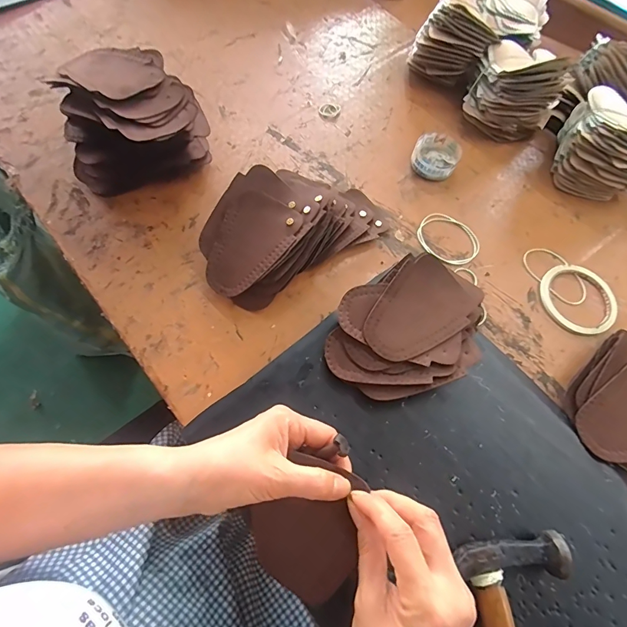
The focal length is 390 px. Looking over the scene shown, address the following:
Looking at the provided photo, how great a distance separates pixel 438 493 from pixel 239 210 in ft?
1.202

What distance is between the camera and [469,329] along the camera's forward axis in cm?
41.0

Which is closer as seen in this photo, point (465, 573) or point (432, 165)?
point (465, 573)

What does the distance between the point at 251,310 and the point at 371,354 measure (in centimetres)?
14.7

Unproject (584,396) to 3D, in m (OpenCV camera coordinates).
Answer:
(0.286, 0.087, 0.408)

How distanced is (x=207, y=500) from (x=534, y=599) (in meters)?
0.298

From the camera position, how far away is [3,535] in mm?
283

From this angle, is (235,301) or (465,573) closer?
(465,573)

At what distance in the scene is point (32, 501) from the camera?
10.91 inches

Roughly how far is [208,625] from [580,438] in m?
0.410

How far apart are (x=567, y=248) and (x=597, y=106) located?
0.700ft

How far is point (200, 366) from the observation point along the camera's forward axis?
41.5 centimetres

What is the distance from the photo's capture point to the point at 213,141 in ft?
1.784

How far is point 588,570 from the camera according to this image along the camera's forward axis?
1.134ft

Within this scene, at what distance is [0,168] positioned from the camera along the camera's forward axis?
50.2cm

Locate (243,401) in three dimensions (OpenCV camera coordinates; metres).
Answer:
(-0.069, 0.087, 0.383)

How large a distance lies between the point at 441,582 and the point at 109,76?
1.839 feet

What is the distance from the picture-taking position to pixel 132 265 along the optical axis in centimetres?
46.0

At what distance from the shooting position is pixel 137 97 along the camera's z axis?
0.421m

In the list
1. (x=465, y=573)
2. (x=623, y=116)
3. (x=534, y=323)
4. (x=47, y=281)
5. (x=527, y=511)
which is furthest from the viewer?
(x=47, y=281)

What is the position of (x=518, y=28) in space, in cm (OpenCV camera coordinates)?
(32.4, -45.0, 61.1)

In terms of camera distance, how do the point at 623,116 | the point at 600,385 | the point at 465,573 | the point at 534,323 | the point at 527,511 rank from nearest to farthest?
the point at 465,573 → the point at 527,511 → the point at 600,385 → the point at 534,323 → the point at 623,116

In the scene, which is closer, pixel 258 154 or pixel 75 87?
pixel 75 87
